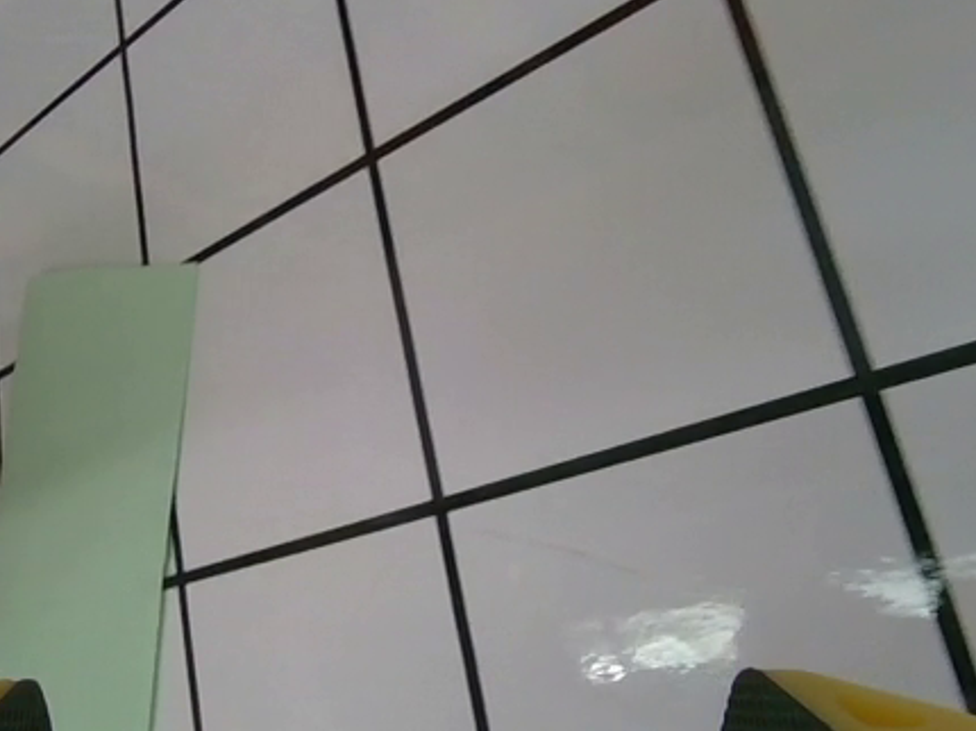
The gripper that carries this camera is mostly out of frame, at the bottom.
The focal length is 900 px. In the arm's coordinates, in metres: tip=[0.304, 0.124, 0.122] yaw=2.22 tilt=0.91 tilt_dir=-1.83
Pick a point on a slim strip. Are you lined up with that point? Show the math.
Slim strip: pixel (98, 543)
Where the gripper would land if lowered vertically: (733, 651)
Gap right in the picture ≈ -0.210 m
Gap up in the picture ≈ 0.030 m
Picture right, in the arm's axes = (cos(yaw), sin(yaw)) = (cos(2.22), sin(2.22)) = (-0.605, 0.797)
Picture up, in the arm's axes = (-sin(yaw), cos(yaw)) = (-0.797, -0.605)
Move = gap right × picture right + gap up × picture up = -0.210 × (-0.605, 0.797) + 0.030 × (-0.797, -0.605) = (0.103, -0.186) m
Target = tip + move = (0.304, 0.124) + (0.103, -0.186) = (0.407, -0.062) m
Distance to move = √(0.103² + (-0.186)²) = 0.213 m
Lined up (within 0.02 m)? 0.213 ≥ 0.02, so no
